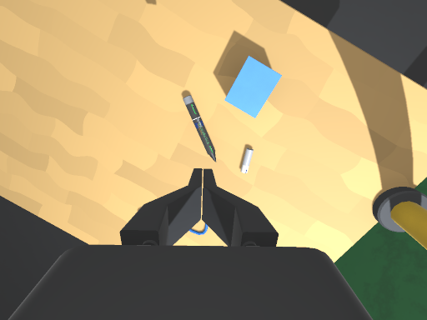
I need to line up with the battery at pixel [247, 160]. How far sideways? 8 centimetres right.
How far off is the block at pixel [252, 87] from the fingertips in each gripper direction? 7 centimetres right / 5 centimetres up / 20 centimetres forward.
How far is the marker at pixel [199, 126] in front of your fingers, counting only the gripper's forward direction? About 26 centimetres.
How far forward must the end effector still travel before its fingertips draw level with the battery at pixel [247, 160]? About 24 centimetres.
right of the claw: the marker at pixel [199, 126]? Reply YES or NO. NO.
